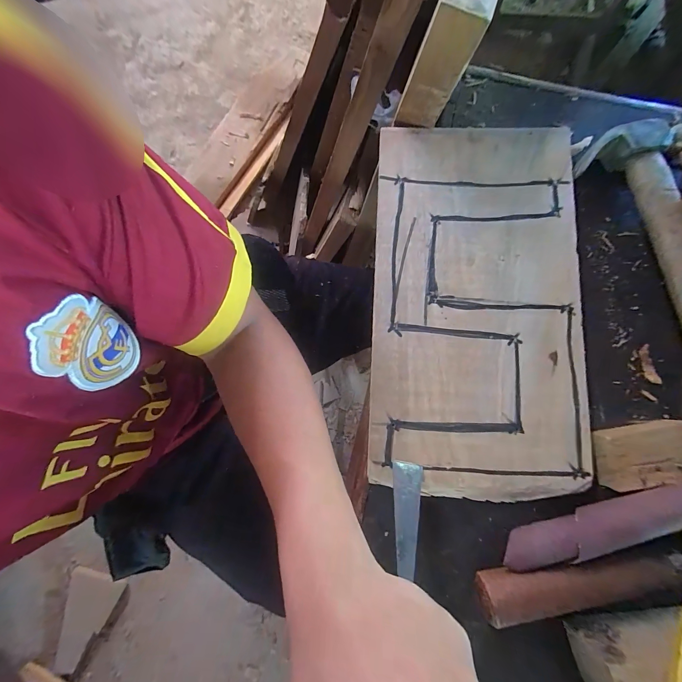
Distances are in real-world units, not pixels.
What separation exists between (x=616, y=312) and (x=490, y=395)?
148mm

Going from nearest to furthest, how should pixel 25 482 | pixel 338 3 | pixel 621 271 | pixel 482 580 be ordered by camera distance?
pixel 25 482
pixel 482 580
pixel 621 271
pixel 338 3

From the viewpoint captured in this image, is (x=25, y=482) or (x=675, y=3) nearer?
(x=25, y=482)

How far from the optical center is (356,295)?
18.29 inches

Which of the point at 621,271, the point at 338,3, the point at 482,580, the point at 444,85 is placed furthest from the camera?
the point at 338,3

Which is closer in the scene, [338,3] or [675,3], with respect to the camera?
[338,3]

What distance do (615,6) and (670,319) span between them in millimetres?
1664

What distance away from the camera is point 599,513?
23.5 centimetres

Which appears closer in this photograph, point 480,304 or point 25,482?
point 25,482

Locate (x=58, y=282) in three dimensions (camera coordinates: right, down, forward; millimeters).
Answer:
(-130, -27, 143)

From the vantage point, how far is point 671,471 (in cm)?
23.6

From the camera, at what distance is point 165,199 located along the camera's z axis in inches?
7.05

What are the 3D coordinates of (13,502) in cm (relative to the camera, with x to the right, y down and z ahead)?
(-20.9, 10.3, 19.8)

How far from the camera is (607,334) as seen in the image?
282 mm

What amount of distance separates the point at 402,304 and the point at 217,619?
1128mm

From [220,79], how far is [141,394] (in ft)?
4.474

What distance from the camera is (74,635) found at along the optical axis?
2.857 ft

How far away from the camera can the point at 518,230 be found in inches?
11.12

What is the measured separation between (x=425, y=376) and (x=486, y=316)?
7.4cm

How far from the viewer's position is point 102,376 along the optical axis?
7.31 inches

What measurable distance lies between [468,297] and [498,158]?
0.141 metres

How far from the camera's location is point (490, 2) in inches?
8.44

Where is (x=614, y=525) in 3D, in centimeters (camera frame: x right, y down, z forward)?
(20.1, 13.6, 22.8)
